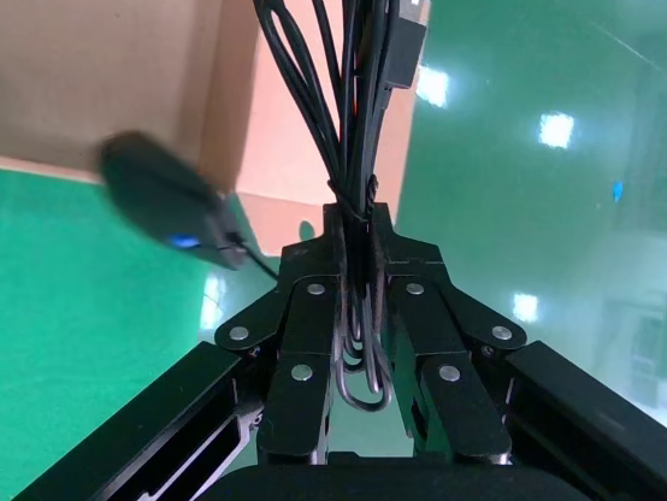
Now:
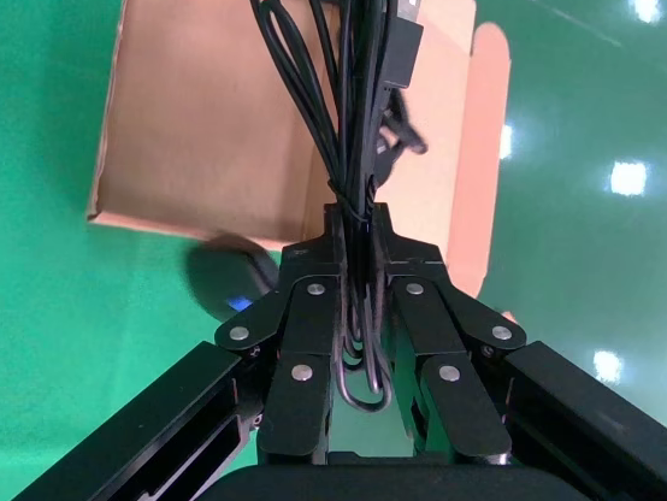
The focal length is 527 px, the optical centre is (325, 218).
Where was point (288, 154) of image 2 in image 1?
[182, 90]
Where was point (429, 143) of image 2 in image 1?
hidden
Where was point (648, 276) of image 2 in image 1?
[559, 226]
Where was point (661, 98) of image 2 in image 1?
[584, 49]
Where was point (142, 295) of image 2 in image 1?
[11, 241]
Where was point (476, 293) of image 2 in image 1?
hidden
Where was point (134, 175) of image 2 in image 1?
out of view
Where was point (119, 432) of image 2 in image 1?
on the gripper
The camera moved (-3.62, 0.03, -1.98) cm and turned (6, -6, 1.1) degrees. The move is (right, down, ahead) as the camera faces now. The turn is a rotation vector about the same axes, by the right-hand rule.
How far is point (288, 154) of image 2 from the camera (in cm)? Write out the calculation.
Same point in image 1: (182, 90)
Lens distortion: small
Without the rotation = (182, 90) rotated by (-6, 6, -1.1) degrees = (240, 152)
Shift in x = 240 - 288 = -48 px
Pixels from centre = 240 - 325 = -85 px
Depth = (focal length * move right - pixels from centre * move ahead) / shift = (527 * (-3.62) - (-85) * (-1.98)) / (-48) = (-1907.74 - 168.3) / (-48) = -2076.04 / (-48) = 43.3 cm
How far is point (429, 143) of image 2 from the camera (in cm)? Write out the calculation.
Same point in image 1: hidden, so can't triangulate
Estimated depth ≈ 50.3 cm
